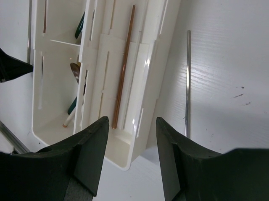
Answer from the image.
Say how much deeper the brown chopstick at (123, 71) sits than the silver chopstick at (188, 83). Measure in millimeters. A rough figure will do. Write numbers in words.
fifty-two millimetres
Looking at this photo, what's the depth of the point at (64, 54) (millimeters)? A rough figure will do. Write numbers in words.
three hundred fifty-four millimetres
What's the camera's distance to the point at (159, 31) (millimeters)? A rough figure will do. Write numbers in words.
two hundred nine millimetres
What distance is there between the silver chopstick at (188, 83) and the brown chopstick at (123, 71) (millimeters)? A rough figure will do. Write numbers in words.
one hundred nineteen millimetres
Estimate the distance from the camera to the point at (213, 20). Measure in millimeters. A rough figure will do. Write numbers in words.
two hundred twenty-one millimetres
